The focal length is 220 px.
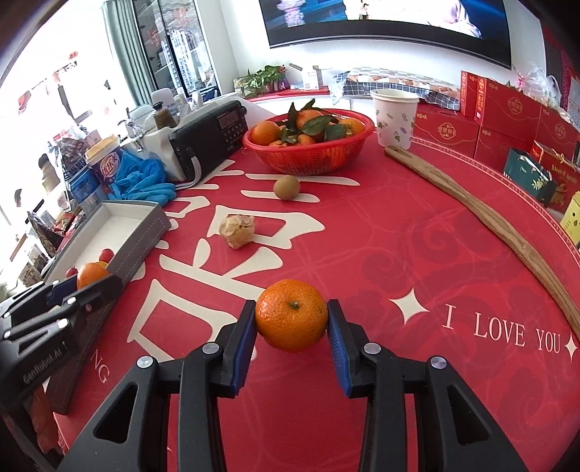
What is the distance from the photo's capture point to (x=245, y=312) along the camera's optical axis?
0.105 meters

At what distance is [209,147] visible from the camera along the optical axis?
0.993ft

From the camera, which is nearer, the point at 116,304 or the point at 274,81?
the point at 116,304

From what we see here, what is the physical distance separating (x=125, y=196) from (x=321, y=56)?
1713 millimetres

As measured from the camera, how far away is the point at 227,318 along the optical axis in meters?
0.152

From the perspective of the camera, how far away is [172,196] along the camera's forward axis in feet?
0.937

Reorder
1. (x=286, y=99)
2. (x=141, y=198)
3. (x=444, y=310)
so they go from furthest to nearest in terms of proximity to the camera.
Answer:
(x=286, y=99), (x=141, y=198), (x=444, y=310)

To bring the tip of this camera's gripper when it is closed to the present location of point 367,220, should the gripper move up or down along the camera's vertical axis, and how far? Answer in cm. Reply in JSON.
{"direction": "up", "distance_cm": 6.2}

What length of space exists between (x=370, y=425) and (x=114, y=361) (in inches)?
8.15

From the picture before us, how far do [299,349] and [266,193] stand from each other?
19.0cm

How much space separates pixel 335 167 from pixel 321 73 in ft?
5.379

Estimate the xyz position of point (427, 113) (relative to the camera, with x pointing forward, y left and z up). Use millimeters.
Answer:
(873, -724, 719)

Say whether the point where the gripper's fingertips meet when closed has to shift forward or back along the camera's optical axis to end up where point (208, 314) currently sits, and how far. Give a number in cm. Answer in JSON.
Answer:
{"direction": "forward", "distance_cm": 2.8}

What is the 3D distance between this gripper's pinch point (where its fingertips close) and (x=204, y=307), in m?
0.077

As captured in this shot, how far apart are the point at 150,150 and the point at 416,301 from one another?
394 millimetres

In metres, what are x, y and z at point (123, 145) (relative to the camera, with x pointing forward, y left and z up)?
(0.282, 0.299, 0.184)

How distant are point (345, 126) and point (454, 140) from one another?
3.794ft

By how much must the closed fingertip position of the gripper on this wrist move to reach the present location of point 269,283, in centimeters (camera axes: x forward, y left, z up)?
(3.8, 1.8, 1.0)

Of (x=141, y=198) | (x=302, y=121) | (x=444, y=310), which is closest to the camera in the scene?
(x=444, y=310)

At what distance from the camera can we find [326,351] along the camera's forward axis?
0.125m

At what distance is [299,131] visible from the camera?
0.769ft

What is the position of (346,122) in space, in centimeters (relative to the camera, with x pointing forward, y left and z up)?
(22.4, -6.2, 14.5)

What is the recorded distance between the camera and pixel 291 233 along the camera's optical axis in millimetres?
200

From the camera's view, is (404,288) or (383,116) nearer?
(404,288)

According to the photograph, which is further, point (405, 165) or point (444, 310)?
point (405, 165)

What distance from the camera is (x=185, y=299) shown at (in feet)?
0.557

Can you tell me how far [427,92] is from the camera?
918mm
